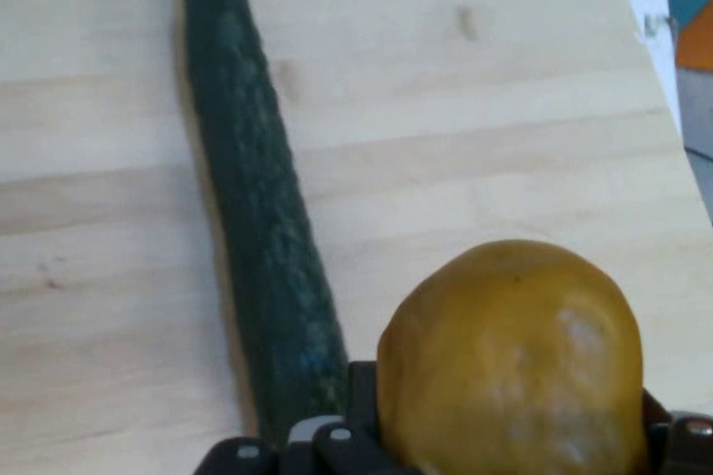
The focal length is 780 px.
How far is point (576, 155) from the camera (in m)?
0.375
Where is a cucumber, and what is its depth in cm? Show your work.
Pixel: (284, 307)
Opposite edges: (217, 203), (298, 186)
Span in the image = √((298 - 217)² + (203 - 186)²) = 83 px
True span ≈ 3.4 cm
Depth = focal length × true span / span in the image = 780 × 3.4 / 83 = 32.0 cm
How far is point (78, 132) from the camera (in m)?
0.344
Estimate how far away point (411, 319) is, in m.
0.153
